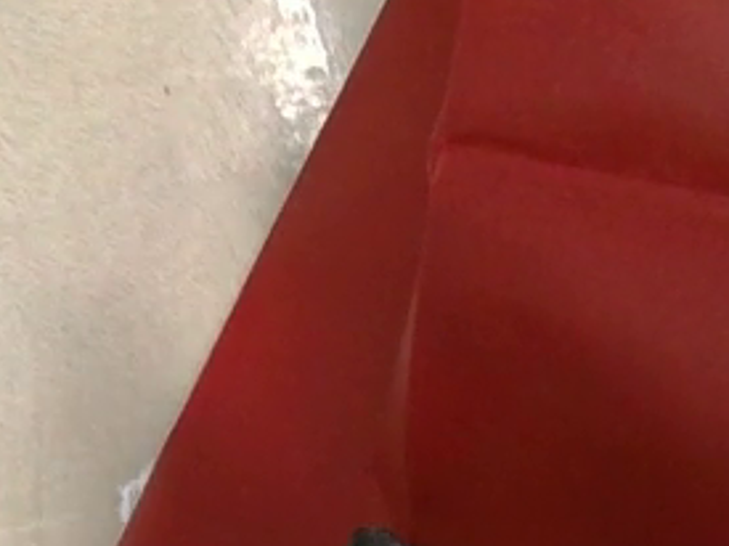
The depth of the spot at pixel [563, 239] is 17 cm.
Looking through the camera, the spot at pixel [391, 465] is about 17 cm away.
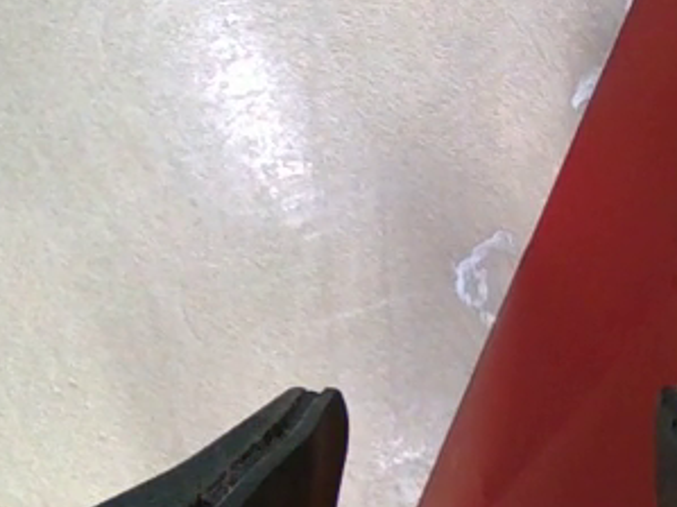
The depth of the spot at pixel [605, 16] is 19 cm.
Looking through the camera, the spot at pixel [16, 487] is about 26 cm away.
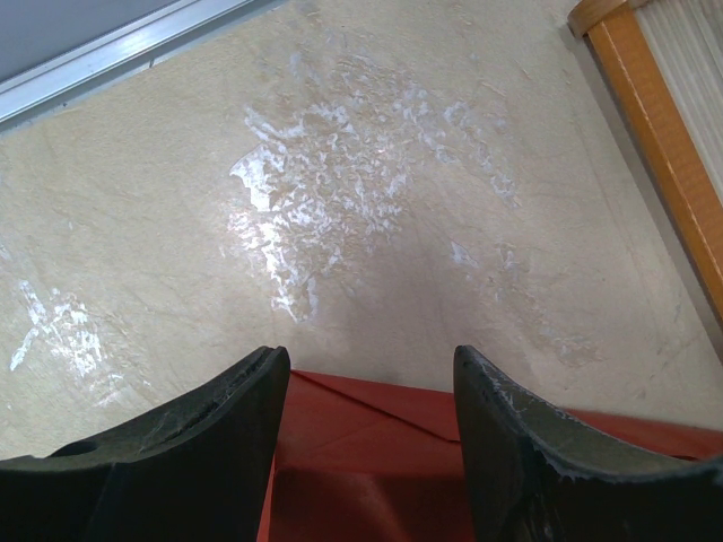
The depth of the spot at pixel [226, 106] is 21 cm.
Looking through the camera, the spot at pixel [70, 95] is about 22 cm away.
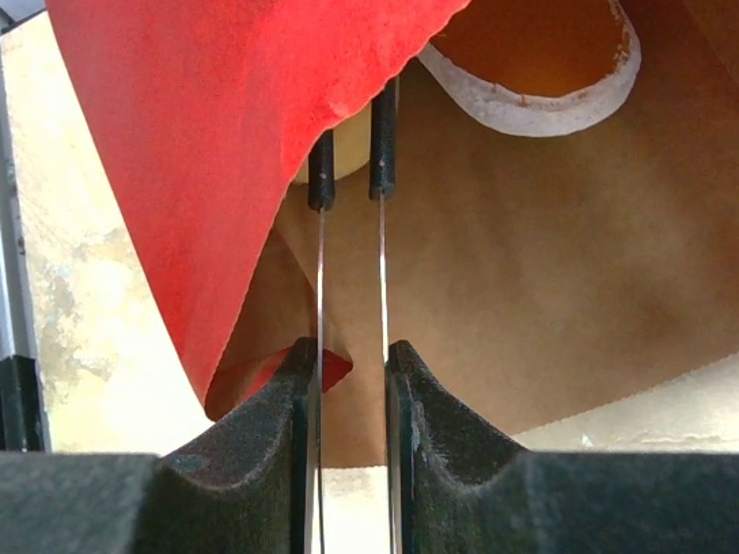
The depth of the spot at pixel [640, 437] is 20 cm.
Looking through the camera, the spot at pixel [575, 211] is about 23 cm away.
